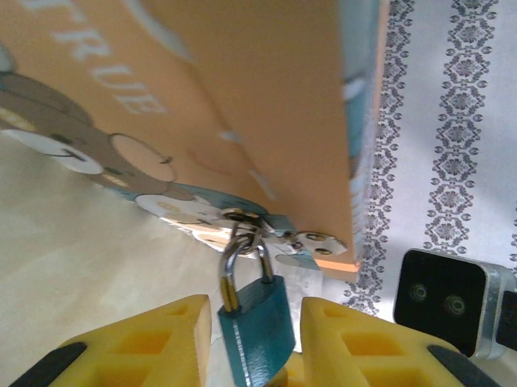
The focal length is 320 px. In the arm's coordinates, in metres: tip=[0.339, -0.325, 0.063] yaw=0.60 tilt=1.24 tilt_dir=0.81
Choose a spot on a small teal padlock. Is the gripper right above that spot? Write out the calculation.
Small teal padlock: at (254, 314)
Going straight down, the gripper lands at: (255, 311)
Error right in the picture ≈ -0.010 m
Error up in the picture ≈ 0.005 m
Picture right, in the arm's axes = (cos(yaw), sin(yaw)) = (cos(0.60), sin(0.60)) = (0.825, 0.565)
Picture up, in the arm's axes = (-sin(yaw), cos(yaw)) = (-0.565, 0.825)
Move = error right × picture right + error up × picture up = -0.010 × (0.825, 0.565) + 0.005 × (-0.565, 0.825) = (-0.011, -0.002) m
Goal = tip + move = (0.339, -0.325) + (-0.011, -0.002) = (0.328, -0.327) m
Distance to move = √((-0.011)² + (-0.002)²) = 0.011 m
Lined up (within 0.02 m)? 0.011 < 0.02, so yes
